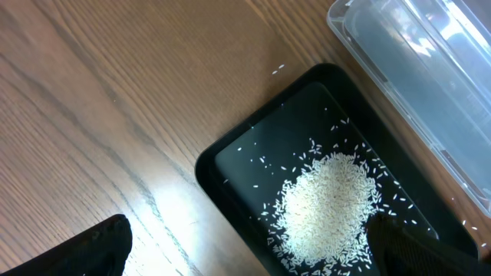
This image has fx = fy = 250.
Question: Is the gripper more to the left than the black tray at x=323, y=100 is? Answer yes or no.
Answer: Yes.

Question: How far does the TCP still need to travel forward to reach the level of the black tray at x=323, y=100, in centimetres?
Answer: Still 20.8 centimetres.

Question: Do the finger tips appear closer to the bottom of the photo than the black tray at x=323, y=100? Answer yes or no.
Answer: Yes.

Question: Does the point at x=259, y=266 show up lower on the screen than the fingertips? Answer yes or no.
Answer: Yes.

